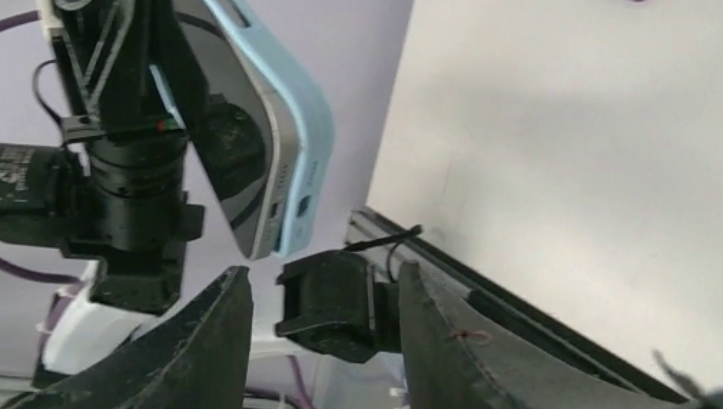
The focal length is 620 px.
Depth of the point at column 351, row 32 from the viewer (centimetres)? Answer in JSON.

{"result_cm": 81.5}

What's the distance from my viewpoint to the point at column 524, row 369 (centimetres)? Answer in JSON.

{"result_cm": 8.5}

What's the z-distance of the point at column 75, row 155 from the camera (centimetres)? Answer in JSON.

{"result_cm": 35.7}

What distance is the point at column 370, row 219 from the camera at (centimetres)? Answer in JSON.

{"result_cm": 80.1}

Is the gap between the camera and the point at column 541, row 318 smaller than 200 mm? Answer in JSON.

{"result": false}

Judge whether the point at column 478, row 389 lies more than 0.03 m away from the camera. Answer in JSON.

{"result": true}

